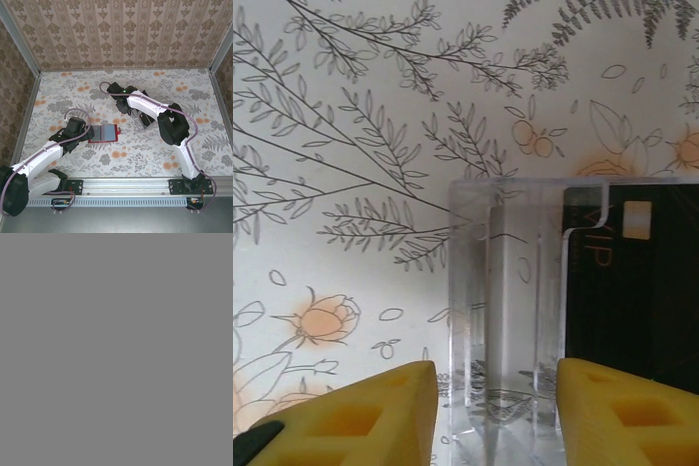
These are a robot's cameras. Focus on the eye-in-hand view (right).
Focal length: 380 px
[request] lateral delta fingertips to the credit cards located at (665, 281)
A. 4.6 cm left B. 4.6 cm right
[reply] B
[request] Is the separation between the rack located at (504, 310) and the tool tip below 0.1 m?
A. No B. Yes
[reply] B
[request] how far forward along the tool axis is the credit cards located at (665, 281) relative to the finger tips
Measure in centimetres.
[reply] 1.8 cm
